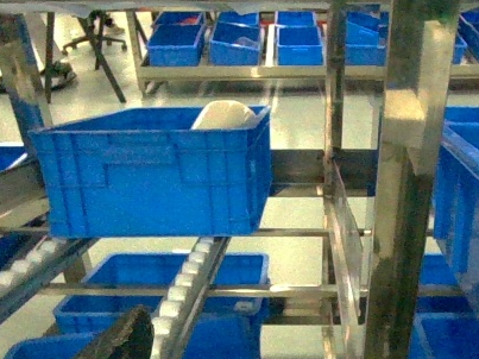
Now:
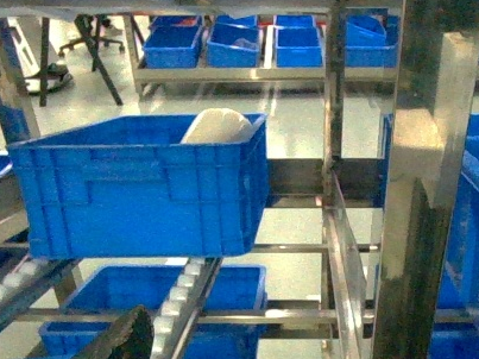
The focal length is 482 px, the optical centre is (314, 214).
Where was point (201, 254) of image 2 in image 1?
[210, 234]
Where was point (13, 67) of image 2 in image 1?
[29, 62]
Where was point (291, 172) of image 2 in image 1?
[294, 163]
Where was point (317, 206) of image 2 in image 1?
[319, 195]
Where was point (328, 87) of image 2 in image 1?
[329, 83]
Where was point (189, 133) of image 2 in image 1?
[198, 121]
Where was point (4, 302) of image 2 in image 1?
[28, 275]
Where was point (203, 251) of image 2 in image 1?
[213, 230]
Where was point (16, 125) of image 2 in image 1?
[31, 117]
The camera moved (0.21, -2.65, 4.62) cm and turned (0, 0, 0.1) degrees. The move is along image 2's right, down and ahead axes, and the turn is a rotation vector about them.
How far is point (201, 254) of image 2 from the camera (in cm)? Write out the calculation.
Same point in image 1: (210, 234)
Lens distortion: small
With the camera's turn undone = (210, 234) rotated by (0, 0, -0.1) degrees = (210, 234)
Shift in y = 234 - 254 = -20 px
Pixels from centre = 234 - 214 = 20 px
Depth = (focal length * move down - pixels from centre * move ahead) / shift = (482 * (-2.65) - 20 * 4.62) / (-20) = (-1277.3 - 92.4) / (-20) = -1369.7 / (-20) = 68.5 cm
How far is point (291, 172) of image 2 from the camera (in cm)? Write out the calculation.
Same point in image 1: (294, 163)
Lens distortion: small
With the camera's turn undone = (294, 163) rotated by (0, 0, -0.1) degrees = (294, 163)
Shift in y = 163 - 172 = -9 px, too small to triangulate
Depth ≈ 107.1 cm
